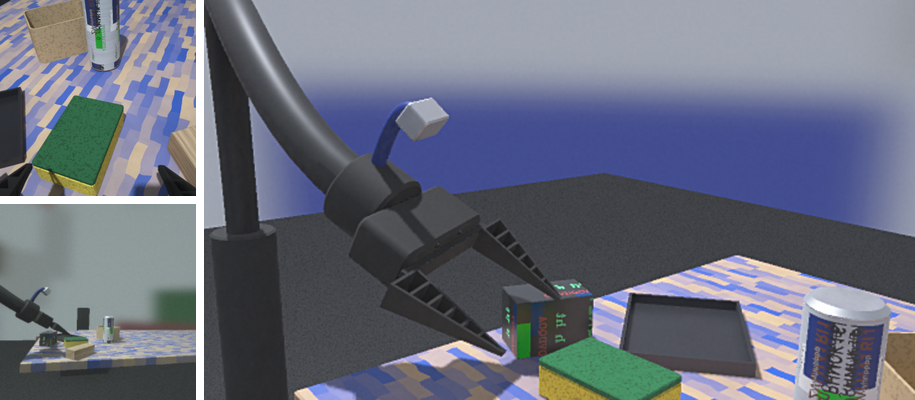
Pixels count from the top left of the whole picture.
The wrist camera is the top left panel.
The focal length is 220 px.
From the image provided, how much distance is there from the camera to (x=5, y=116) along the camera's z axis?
306 mm

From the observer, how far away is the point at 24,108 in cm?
31.9

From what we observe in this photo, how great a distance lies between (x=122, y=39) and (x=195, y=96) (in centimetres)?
19.7

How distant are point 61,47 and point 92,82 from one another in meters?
0.097

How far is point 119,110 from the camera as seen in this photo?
25.6cm

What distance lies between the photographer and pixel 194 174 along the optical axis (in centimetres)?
20.5

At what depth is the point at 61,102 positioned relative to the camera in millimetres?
322

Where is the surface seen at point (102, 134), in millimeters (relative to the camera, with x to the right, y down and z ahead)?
(5, 39, 233)

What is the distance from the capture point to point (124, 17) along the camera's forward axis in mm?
516

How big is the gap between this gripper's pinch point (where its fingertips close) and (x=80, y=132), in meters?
0.070

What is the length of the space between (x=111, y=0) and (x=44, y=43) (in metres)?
0.144

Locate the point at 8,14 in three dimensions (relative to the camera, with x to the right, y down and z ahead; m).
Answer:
(-0.240, -0.223, 0.582)

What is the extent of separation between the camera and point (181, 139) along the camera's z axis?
224mm

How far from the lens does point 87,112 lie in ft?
0.845

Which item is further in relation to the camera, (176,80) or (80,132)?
(176,80)

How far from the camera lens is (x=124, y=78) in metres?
0.351

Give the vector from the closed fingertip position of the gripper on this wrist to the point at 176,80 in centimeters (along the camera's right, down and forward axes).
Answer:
(12.2, -8.0, 16.6)

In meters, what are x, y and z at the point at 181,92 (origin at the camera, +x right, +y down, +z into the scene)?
(0.121, -0.007, 0.318)

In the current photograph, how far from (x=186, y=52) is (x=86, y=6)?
20.2 cm

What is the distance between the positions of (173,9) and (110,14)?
29.2 cm

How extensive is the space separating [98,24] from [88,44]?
1.72 inches
